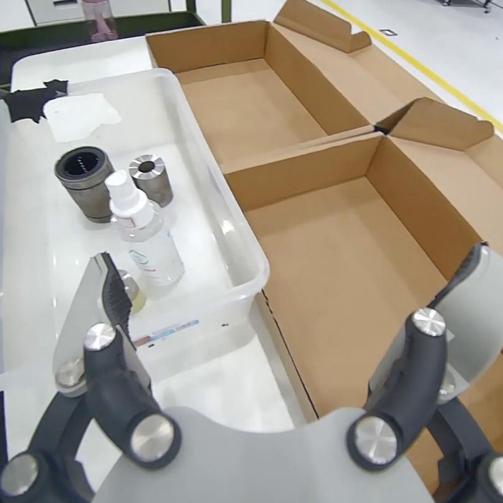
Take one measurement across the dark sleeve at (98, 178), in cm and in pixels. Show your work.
True size ~ 5.2 cm
Edges: (71, 198), (113, 168)
Apparent size = sqrt((113 - 71)**2 + (198 - 168)**2) = 52 px
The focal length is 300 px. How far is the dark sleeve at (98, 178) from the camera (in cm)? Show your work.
Depth = focal length * true size / apparent size = 300 * 5.2 / 52 = 30.0 cm
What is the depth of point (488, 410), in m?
0.263
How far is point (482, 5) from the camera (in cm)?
317.7
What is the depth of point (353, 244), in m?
0.352
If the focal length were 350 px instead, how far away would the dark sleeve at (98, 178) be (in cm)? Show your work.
Depth = focal length * true size / apparent size = 350 * 5.2 / 52 = 35.0 cm
